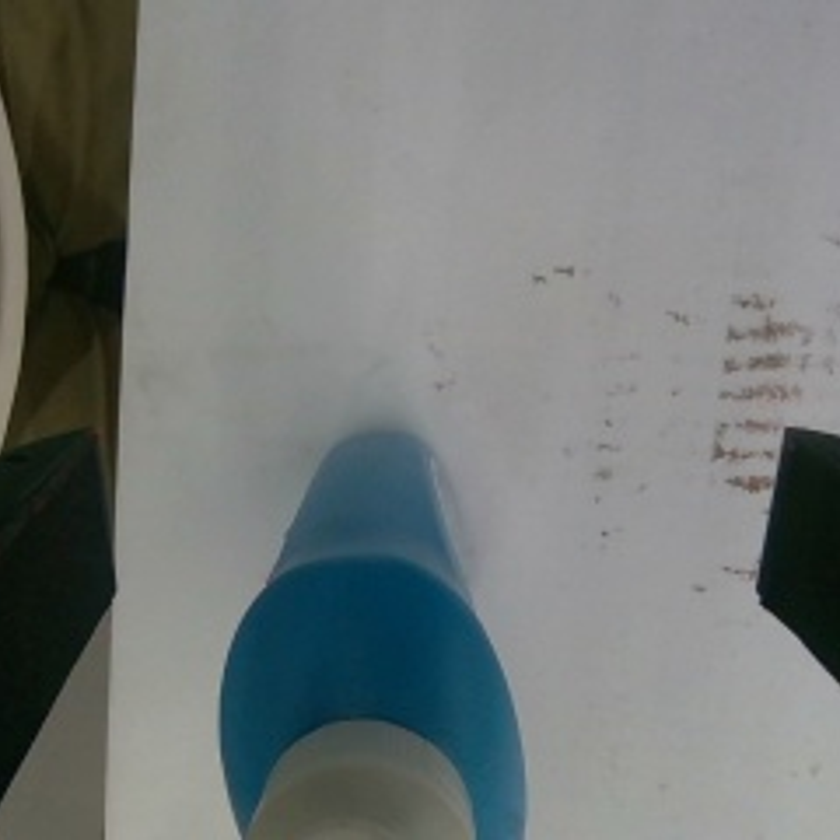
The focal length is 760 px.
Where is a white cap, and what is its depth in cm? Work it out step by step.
Pixel: (362, 782)
Opposite edges: (271, 780), (460, 780)
Span in the image = 460 - 271 = 189 px
True span ≈ 2.7 cm
Depth = focal length · true span / span in the image = 760 · 2.7 / 189 = 10.9 cm
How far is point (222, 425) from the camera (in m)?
0.291
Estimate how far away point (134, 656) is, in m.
0.303
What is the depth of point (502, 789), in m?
0.124
